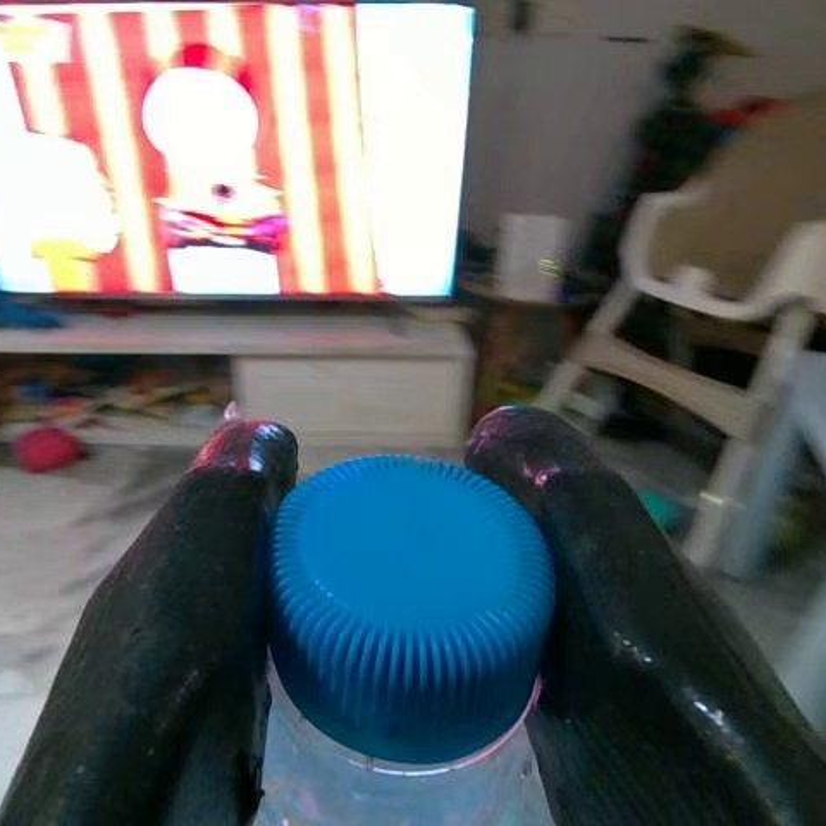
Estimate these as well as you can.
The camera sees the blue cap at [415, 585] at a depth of 6.5 centimetres.
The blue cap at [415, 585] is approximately 2.6 centimetres in width.
